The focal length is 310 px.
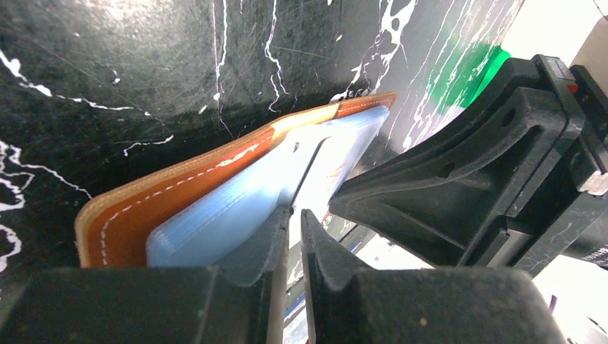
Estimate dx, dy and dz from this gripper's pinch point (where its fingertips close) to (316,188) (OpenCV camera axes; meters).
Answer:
(0.012, -0.011, 0.011)

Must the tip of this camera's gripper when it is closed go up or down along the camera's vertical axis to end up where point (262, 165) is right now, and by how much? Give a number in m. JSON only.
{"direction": "up", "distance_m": 0.021}

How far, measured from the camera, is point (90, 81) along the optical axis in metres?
0.060

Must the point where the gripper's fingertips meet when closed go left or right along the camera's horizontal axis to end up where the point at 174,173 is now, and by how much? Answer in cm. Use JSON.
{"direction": "left", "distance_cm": 3.0}

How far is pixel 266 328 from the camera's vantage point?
0.064 m

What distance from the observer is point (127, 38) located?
0.060 m

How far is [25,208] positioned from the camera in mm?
65

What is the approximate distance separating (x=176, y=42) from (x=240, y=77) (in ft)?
0.077

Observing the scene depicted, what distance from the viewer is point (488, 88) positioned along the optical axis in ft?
0.472

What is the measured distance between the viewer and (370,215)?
0.186m

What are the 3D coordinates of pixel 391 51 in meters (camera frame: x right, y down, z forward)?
(0.046, -0.061, 0.153)

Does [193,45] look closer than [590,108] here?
Yes

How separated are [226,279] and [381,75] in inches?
5.84

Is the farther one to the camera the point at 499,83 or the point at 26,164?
the point at 499,83

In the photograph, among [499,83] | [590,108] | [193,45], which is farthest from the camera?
[499,83]

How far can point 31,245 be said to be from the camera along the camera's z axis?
7.1 centimetres

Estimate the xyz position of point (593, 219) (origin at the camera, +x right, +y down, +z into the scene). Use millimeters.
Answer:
(105, 16, 109)

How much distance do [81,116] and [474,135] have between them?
0.141 meters

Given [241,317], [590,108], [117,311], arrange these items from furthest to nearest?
[590,108]
[241,317]
[117,311]

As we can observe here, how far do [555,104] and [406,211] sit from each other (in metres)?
0.084

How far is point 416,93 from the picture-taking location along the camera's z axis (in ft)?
0.745

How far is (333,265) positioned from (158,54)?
0.064 m

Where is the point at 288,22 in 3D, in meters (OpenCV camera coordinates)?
(-0.003, -0.045, 0.090)

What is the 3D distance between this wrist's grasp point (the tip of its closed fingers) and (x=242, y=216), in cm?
4.1

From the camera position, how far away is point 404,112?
0.234 metres

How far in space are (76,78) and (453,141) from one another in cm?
14.8
